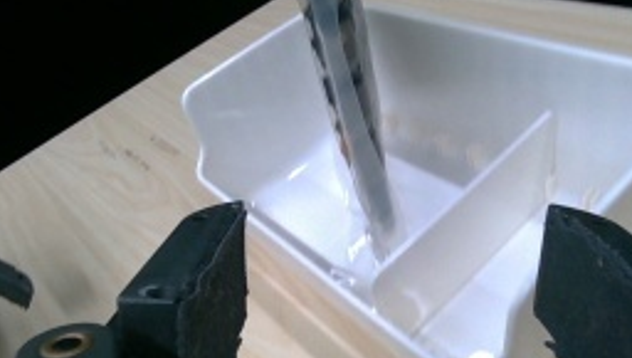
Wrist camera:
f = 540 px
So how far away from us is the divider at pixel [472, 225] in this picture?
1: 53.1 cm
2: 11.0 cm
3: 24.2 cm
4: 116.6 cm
3
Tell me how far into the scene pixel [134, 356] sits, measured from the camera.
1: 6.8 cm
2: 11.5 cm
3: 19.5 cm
1
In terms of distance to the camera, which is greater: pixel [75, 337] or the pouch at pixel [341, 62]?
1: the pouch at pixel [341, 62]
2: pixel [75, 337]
1
